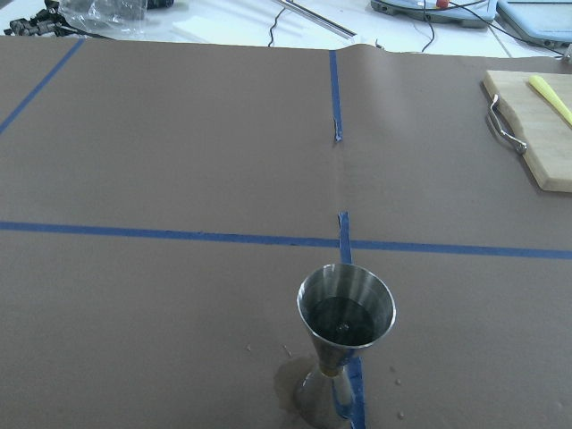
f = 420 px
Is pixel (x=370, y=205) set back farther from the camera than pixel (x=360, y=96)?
No

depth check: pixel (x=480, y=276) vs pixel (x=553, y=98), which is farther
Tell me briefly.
Pixel (x=553, y=98) sits farther back.

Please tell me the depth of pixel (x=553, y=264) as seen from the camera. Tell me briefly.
It's 36.8 centimeters away.

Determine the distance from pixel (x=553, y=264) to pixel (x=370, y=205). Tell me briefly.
The distance is about 17.0 centimeters.

